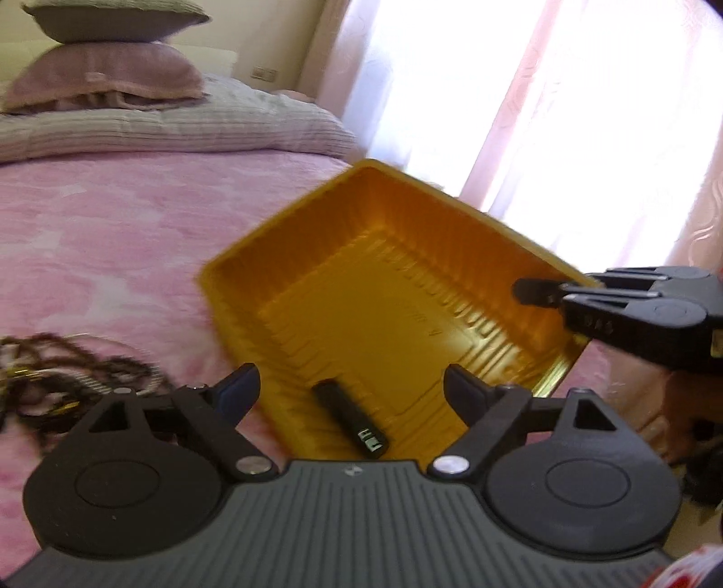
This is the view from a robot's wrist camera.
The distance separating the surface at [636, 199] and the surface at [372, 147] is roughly 119.4 centimetres.
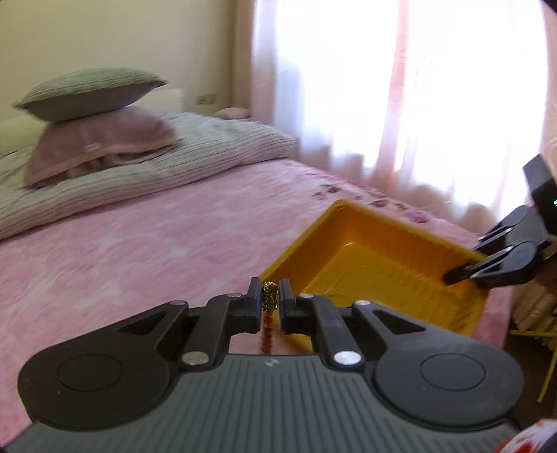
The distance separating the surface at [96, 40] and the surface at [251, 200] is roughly 180.3 centimetres.
